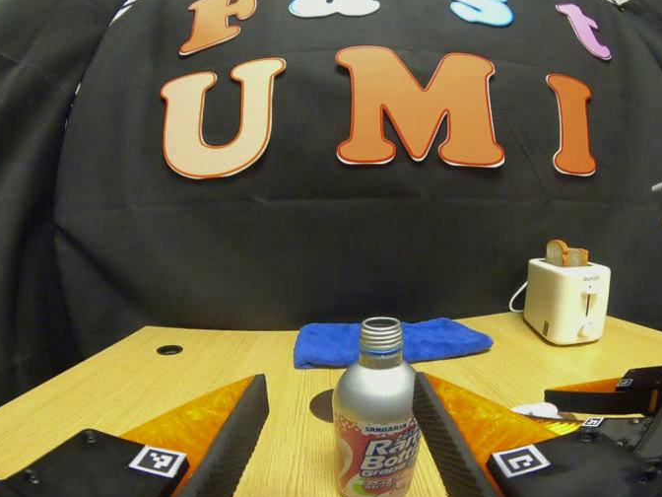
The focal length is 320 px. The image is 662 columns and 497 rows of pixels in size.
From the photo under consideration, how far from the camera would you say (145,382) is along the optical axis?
40.0 centimetres

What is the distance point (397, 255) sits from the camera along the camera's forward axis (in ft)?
2.098

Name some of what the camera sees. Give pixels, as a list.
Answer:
- silver water bottle [376, 438]

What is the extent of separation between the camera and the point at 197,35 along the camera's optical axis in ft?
1.943

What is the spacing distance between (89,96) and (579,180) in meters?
1.313

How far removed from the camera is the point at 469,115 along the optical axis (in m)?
0.570

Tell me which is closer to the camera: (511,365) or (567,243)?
(511,365)

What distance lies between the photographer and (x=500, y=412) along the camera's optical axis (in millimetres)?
96

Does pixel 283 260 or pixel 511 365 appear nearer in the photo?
pixel 511 365

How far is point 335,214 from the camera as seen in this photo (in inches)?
24.55

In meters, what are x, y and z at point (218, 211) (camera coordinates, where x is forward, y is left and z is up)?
(0.627, 0.237, 0.087)

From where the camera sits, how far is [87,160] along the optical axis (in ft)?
1.969

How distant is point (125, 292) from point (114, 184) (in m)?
0.299

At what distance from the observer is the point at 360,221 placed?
2.058 feet

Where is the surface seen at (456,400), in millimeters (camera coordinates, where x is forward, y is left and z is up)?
(113, -53, -74)

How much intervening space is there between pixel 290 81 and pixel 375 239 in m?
0.428

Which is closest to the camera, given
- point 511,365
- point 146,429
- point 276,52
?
point 146,429

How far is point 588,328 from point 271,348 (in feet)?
2.046
